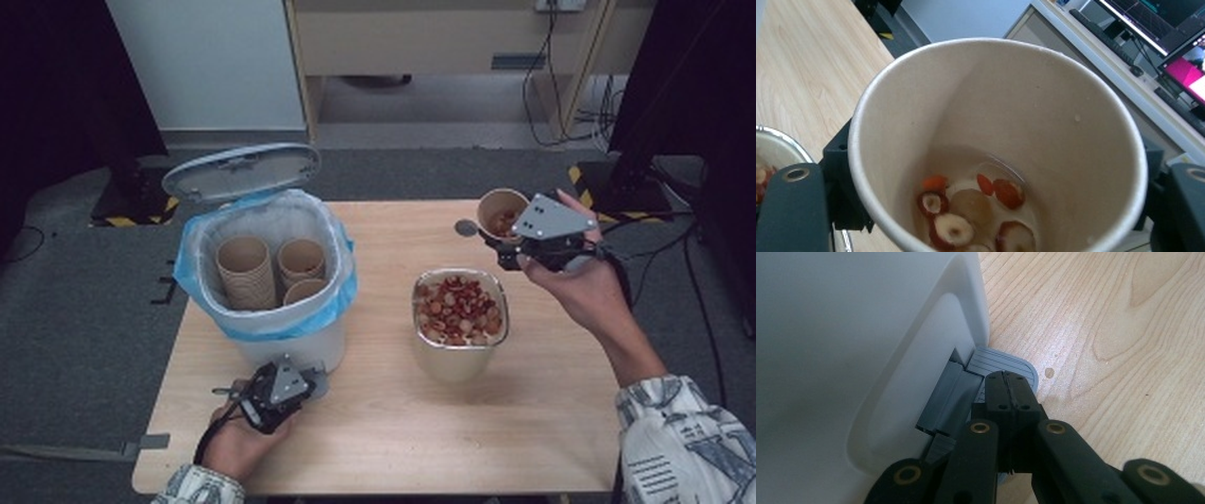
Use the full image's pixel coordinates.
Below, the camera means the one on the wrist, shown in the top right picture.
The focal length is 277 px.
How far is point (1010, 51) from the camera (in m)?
0.10
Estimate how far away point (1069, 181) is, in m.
0.09
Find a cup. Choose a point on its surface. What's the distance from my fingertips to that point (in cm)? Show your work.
Where the fingertips would meet: at (976, 120), depth ≈ 11.2 cm
Cup: at (998, 143), depth ≈ 12.6 cm
Ahead = object depth - fingertip depth = 12.6 - 11.2 = 1.4 cm
Right of the fingertips ≈ 1.1 cm
Down from the fingertips ≈ 1.2 cm
Total distance = sqrt(ahead^2 + right^2 + down^2) = sqrt(1.4^2 + 1.1^2 + 1.2^2) = 2.1 cm
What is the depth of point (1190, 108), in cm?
141.6
